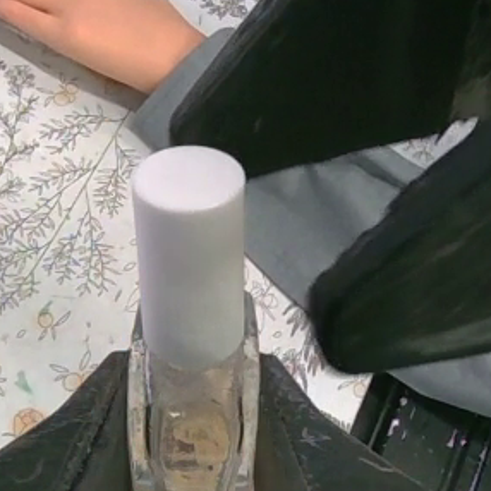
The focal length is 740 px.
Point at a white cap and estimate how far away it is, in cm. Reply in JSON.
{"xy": [187, 184], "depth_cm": 9.7}
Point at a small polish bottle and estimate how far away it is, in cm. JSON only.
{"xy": [193, 345], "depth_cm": 10.9}
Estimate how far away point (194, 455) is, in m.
0.116
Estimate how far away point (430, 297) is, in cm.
7.7
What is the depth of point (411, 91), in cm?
12.3
